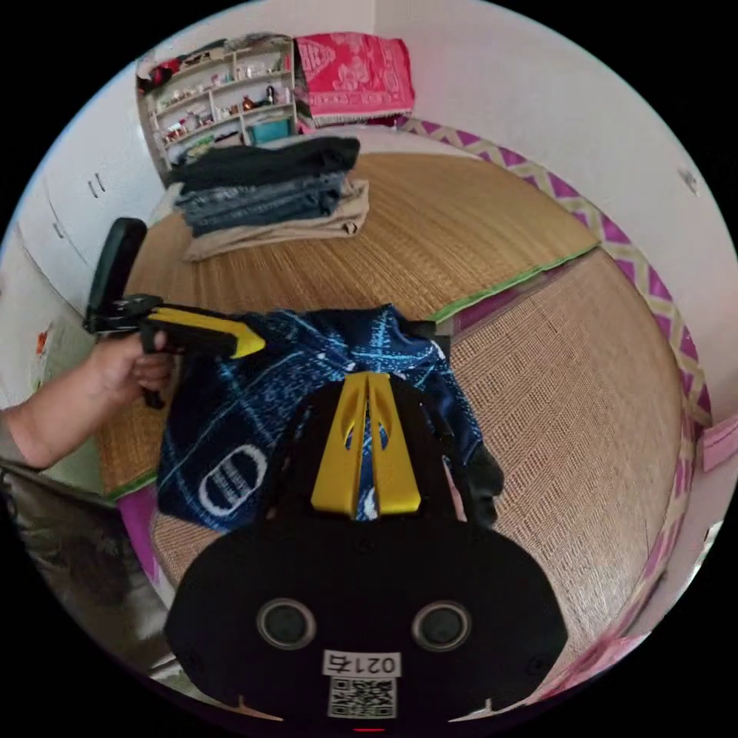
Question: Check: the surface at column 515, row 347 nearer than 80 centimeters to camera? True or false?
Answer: True.

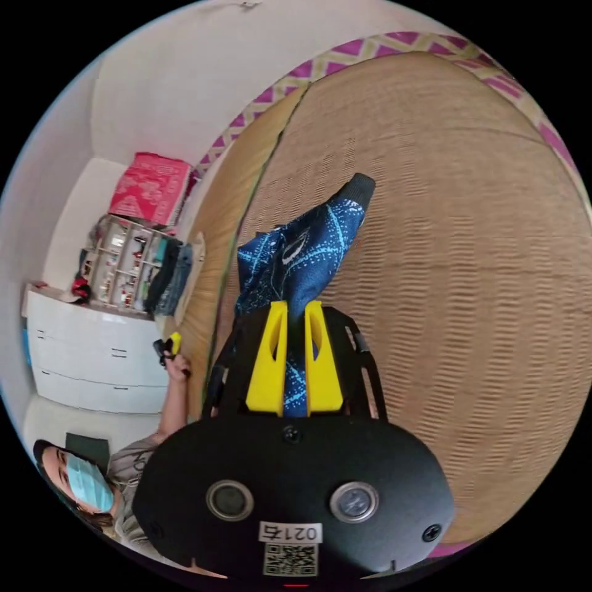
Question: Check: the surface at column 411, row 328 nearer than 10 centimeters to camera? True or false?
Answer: False.

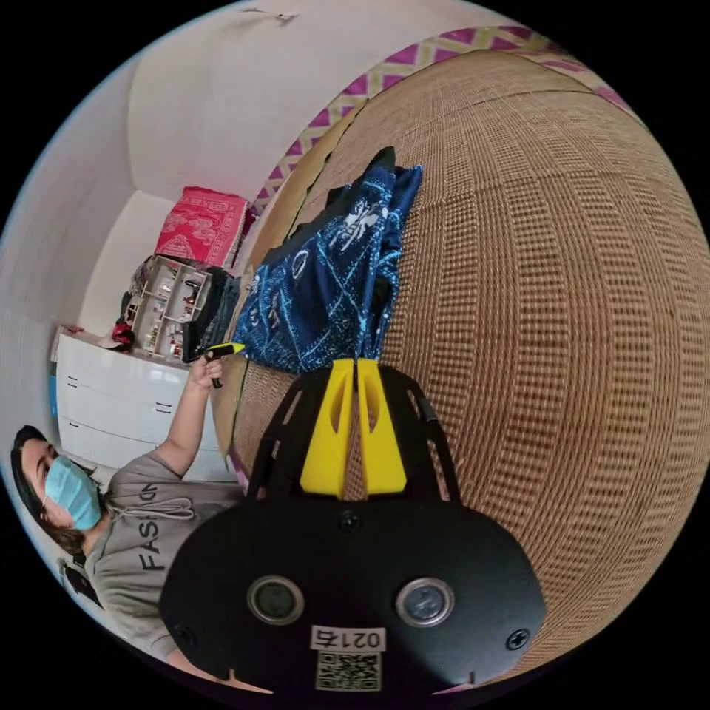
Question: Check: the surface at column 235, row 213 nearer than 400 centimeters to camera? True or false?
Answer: True.

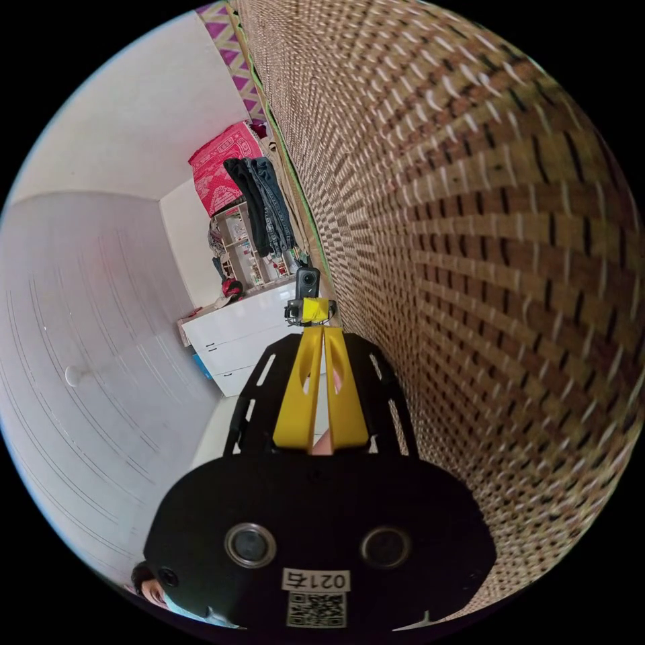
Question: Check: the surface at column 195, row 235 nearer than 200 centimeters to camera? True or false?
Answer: False.

